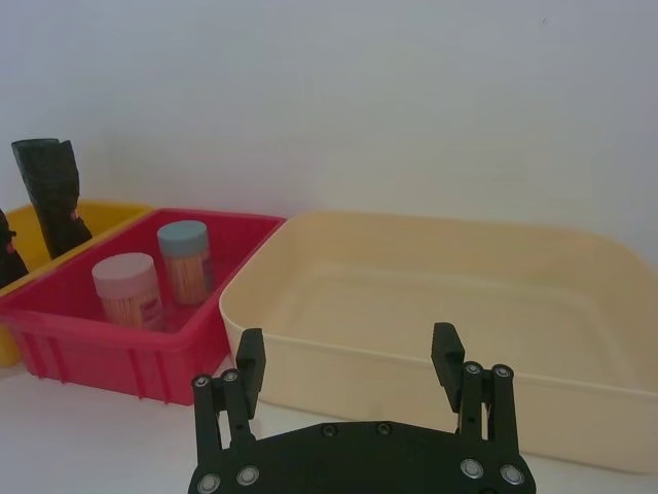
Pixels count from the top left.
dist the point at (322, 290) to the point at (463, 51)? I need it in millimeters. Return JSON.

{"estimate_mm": 285}

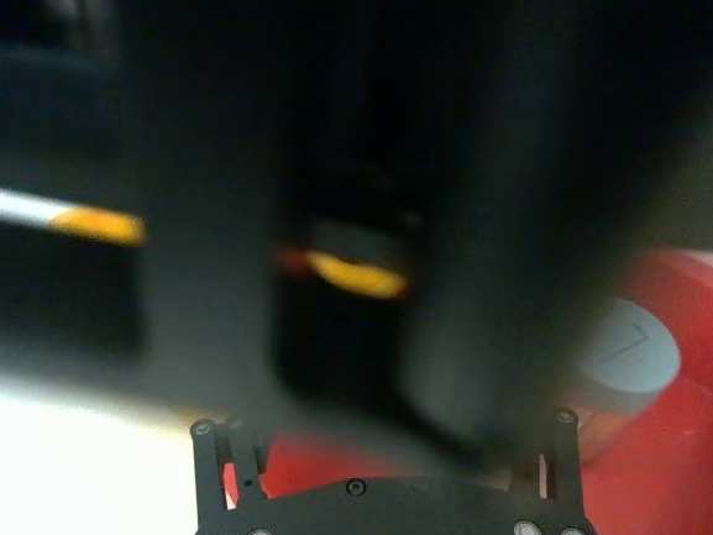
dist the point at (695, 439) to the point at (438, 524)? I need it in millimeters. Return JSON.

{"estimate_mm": 231}

